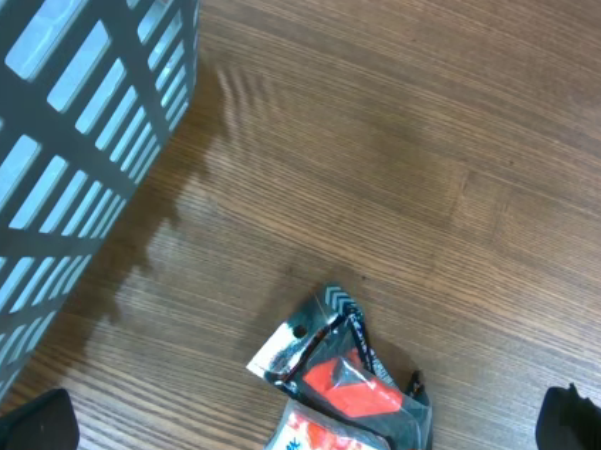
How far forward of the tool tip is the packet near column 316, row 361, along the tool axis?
Estimated 169 mm.
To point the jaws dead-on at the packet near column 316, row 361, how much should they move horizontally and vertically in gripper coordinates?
Move the gripper 5 mm to the right and 126 mm down.
